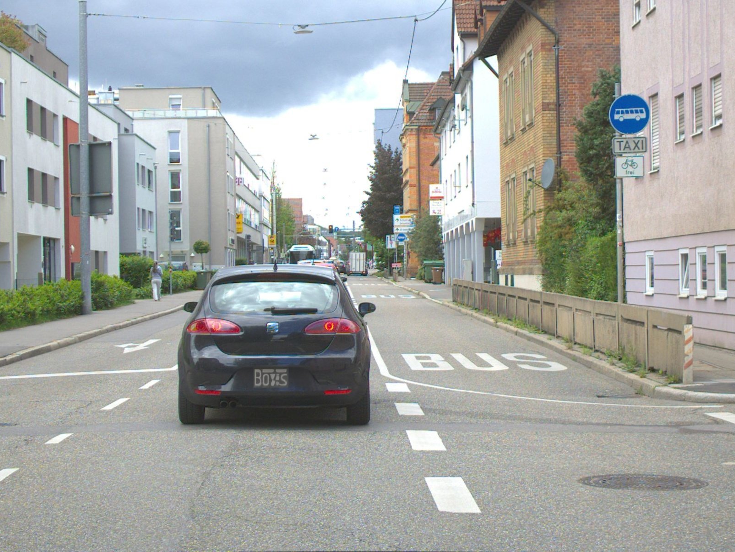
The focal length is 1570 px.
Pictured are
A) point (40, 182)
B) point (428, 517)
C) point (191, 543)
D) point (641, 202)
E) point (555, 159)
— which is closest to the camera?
point (191, 543)

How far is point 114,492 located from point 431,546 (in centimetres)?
261

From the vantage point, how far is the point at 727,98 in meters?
23.8

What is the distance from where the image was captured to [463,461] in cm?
1179

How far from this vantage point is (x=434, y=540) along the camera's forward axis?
8618 mm

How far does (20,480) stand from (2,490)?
0.53 metres

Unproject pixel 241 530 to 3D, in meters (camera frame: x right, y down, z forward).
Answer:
(-0.71, 1.42, 8.83)

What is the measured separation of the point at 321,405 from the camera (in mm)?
13202

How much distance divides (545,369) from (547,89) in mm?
23188

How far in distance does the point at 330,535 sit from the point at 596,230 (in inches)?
1151

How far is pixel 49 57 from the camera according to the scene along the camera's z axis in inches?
2815

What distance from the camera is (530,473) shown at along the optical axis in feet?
36.7

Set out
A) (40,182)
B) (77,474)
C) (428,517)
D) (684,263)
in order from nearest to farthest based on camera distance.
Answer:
(428,517) → (77,474) → (684,263) → (40,182)

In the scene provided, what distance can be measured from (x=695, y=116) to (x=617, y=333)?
481 cm

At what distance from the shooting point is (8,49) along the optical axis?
5724cm

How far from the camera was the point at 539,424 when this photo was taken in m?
14.6

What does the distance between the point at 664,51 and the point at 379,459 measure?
17786mm

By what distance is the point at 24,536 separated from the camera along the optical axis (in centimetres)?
863

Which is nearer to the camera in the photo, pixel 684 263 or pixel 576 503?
pixel 576 503

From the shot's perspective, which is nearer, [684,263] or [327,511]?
[327,511]

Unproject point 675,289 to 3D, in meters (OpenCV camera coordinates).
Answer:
(5.44, 0.23, 27.89)

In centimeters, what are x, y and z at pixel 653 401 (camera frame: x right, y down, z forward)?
(330, 144, 1818)

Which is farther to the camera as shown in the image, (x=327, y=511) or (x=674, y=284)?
(x=674, y=284)
